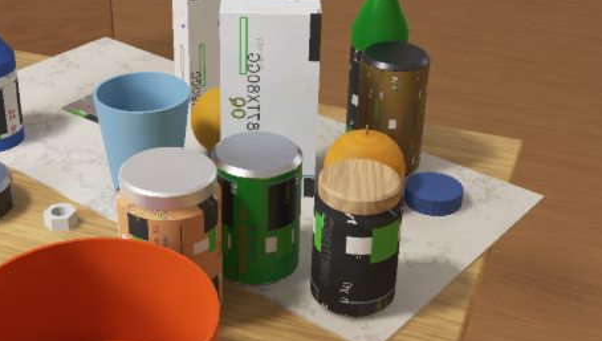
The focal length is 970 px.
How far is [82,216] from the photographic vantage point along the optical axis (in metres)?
0.888

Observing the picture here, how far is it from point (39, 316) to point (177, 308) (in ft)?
0.333

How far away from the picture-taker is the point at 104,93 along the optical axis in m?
0.892

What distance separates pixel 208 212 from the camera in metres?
0.708

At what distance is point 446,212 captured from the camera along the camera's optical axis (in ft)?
2.967

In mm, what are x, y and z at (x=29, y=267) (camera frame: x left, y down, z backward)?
(192, 68, -677)

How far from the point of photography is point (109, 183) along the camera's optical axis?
3.070 feet

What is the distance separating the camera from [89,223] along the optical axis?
0.879 m

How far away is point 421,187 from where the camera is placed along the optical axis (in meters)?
0.916

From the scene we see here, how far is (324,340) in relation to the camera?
0.749m

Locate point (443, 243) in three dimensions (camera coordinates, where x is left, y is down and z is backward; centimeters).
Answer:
(-12.6, 6.5, -86.5)

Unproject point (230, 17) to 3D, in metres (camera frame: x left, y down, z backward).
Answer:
(0.061, -0.132, -0.832)

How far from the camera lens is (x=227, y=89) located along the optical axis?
0.866 m
